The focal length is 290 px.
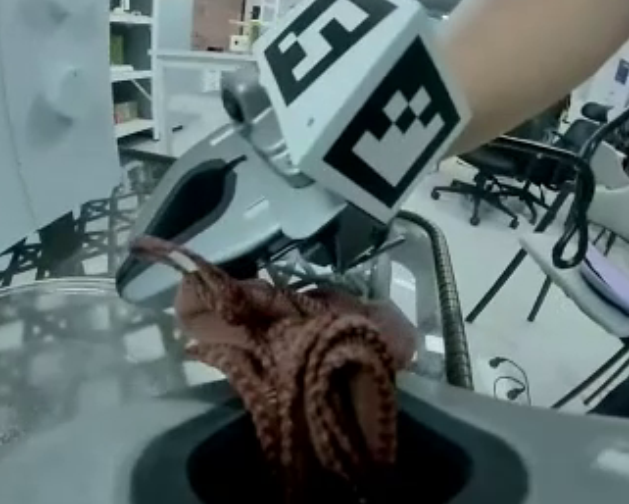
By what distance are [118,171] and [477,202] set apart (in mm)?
2261

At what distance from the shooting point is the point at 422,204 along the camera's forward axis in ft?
6.91

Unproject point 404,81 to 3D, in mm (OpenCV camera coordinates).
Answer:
(31, -58, 89)

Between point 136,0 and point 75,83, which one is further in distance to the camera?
point 136,0

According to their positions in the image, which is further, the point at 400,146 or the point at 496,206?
the point at 496,206

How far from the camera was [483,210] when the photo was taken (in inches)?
84.46

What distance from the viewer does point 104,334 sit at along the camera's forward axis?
0.16m

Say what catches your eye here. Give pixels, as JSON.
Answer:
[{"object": "reddish-brown cloth", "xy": [308, 391]}]

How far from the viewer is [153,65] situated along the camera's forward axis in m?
2.02

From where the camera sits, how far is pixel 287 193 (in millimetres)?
129

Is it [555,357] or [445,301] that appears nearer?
[445,301]

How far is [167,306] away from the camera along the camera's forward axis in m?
0.15

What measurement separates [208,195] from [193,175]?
0.02 m

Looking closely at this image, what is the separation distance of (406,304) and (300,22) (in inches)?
7.65

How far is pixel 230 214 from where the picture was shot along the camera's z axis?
0.14 metres

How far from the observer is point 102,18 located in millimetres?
164

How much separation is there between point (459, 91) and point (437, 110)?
0.01m

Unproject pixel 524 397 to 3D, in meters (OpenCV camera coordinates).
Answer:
(0.708, 0.512, 0.840)
